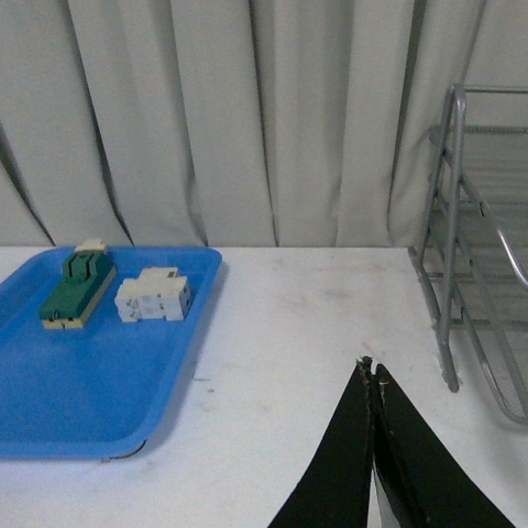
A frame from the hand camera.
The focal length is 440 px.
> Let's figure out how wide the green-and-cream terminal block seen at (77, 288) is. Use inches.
2.1 in
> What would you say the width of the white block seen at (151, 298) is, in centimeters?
8.4 cm
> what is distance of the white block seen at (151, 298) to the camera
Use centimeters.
51.2 cm
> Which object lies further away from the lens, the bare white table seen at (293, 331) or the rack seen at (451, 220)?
the bare white table
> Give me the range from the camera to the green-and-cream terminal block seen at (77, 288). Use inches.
20.9 in
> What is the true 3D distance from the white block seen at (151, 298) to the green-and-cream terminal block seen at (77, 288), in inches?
4.0 in
